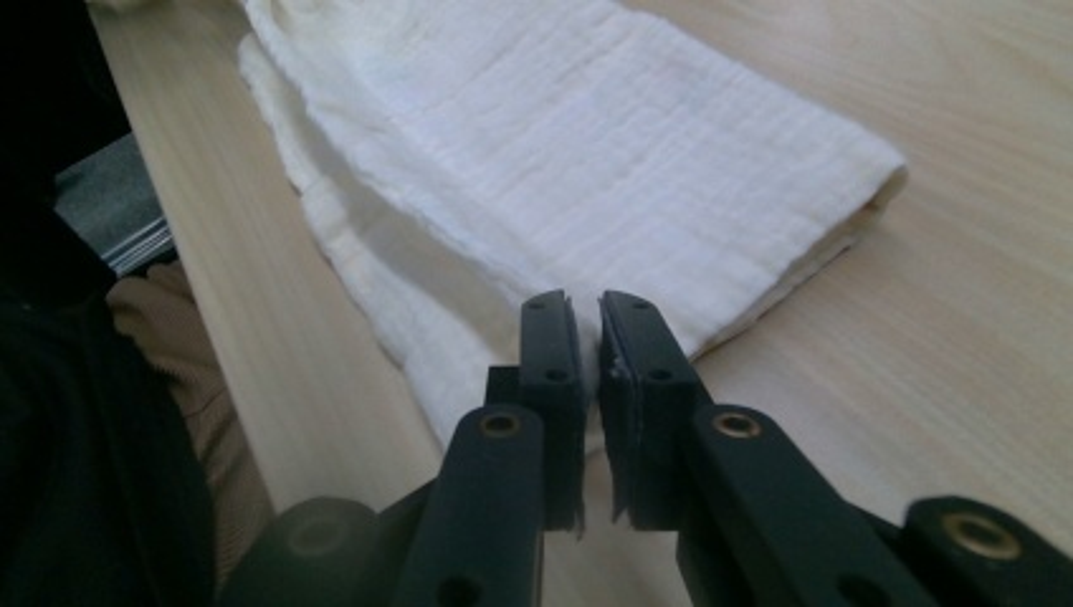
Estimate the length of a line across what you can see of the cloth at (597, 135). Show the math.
Actual size ≈ 15.7 cm
Edge pixels: (312, 231), (768, 78)
Apparent size = √((768 − 312)² + (231 − 78)²) = 481 px
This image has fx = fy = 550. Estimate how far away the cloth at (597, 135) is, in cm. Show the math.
Distance from the camera = focal length × actual size ÷ apparent size = 550 × 15.7 ÷ 481 = 18.0 cm
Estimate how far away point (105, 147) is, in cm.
153.0
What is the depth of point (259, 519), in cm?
23.2
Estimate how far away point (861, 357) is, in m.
0.134
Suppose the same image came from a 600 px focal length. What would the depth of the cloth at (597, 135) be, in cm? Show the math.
Distance from the camera = focal length × actual size ÷ apparent size = 600 × 15.7 ÷ 481 = 19.6 cm
